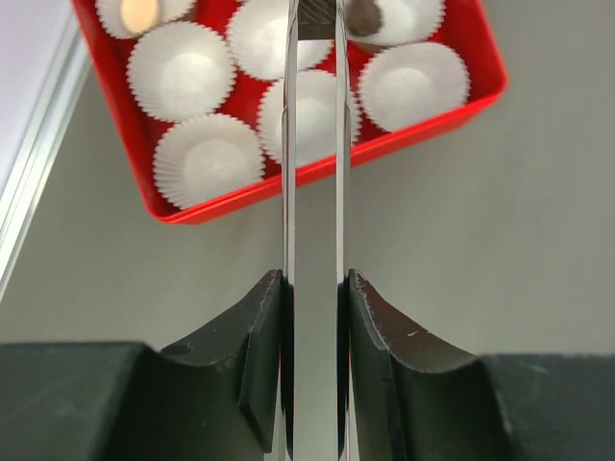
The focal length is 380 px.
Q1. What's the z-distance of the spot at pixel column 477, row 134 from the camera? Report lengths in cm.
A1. 29.9 cm.

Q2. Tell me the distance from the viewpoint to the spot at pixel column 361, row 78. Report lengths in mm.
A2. 278 mm.

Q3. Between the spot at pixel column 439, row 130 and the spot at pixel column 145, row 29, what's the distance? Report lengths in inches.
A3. 9.0 in.

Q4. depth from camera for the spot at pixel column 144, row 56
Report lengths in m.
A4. 0.271 m.

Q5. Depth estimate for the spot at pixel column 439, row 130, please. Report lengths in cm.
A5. 27.7 cm.

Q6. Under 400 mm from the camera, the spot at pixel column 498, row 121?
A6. Yes.

